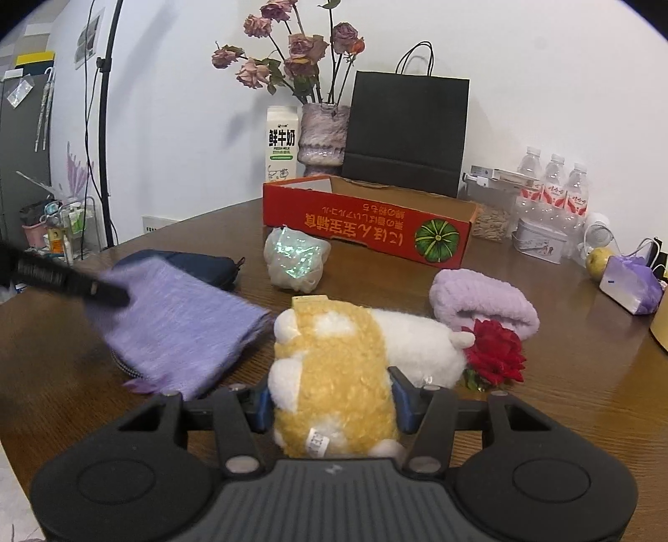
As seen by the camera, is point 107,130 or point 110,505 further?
point 107,130

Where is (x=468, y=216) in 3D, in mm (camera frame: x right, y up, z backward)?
(256, 162, -544)

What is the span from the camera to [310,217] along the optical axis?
0.45 metres

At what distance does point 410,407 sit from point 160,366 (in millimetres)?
152

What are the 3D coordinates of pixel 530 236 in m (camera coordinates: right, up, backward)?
(0.381, 0.126, -0.512)

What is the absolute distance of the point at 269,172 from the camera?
2.131 feet

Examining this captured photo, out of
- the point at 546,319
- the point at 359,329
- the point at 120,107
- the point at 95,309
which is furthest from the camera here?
the point at 120,107

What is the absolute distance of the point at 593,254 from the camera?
44.5 centimetres

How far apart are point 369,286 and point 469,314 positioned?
116 millimetres

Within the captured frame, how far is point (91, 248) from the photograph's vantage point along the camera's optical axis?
1.38 m

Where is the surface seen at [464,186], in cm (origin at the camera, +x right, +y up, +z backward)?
(26.1, 23.3, -56.2)

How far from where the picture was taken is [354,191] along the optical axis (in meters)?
0.64

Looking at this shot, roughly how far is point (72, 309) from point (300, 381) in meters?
0.29

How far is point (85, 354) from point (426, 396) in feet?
0.81

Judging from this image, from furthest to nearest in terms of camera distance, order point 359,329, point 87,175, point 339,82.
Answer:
point 87,175
point 339,82
point 359,329

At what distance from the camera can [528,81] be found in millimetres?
468

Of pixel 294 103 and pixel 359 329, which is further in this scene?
pixel 294 103

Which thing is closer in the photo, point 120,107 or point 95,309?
point 95,309

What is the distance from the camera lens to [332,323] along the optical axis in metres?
0.13

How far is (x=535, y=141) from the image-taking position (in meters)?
0.53

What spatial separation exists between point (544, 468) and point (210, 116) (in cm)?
111.3

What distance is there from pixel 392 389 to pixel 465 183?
1.861ft

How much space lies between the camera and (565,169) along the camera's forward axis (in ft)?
1.69
